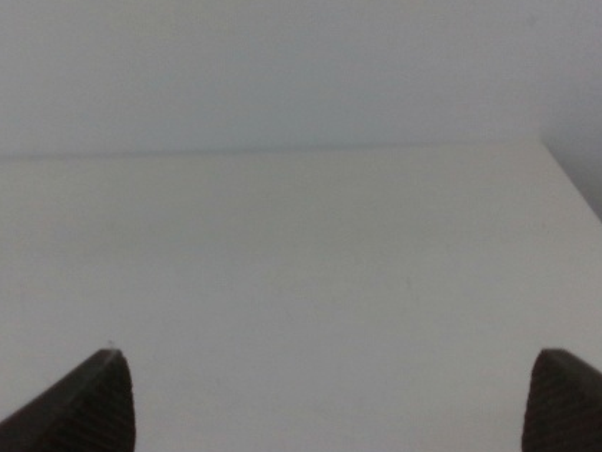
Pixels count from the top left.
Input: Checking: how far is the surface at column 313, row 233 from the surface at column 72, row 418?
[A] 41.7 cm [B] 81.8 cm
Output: [A]
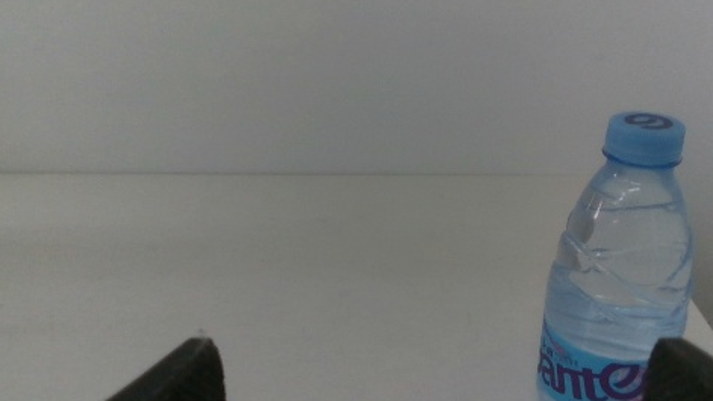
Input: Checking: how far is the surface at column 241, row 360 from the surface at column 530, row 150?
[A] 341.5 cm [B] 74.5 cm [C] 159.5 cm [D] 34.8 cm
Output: [D]
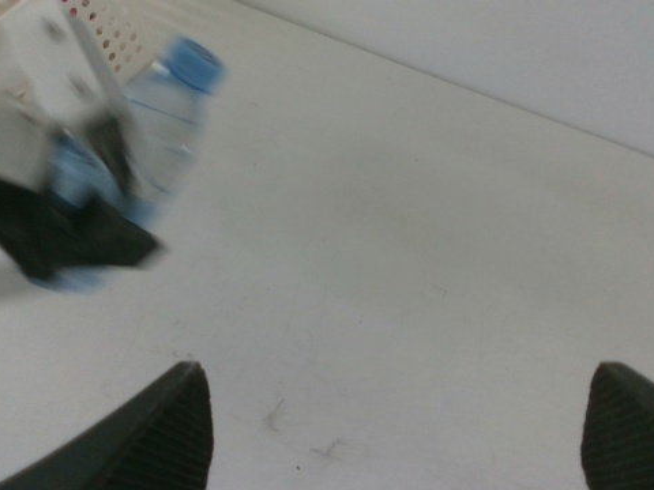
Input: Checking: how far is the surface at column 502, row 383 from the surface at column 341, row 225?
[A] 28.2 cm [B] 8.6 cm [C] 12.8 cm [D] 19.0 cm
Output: [D]
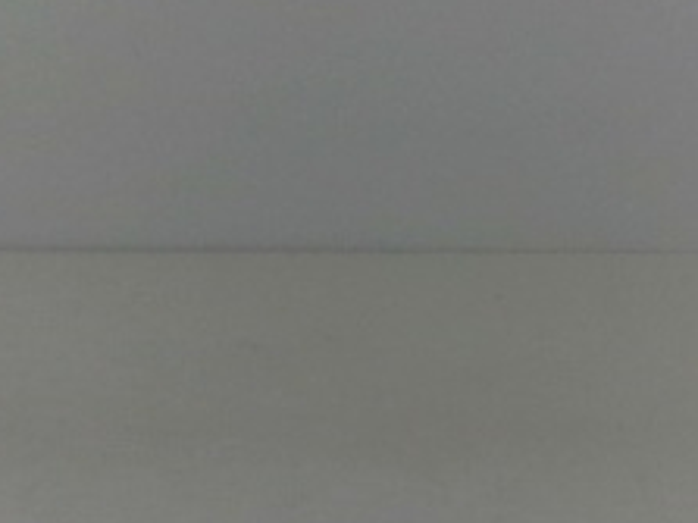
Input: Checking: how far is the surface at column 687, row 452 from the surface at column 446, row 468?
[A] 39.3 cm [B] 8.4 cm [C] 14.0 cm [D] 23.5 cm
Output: [B]
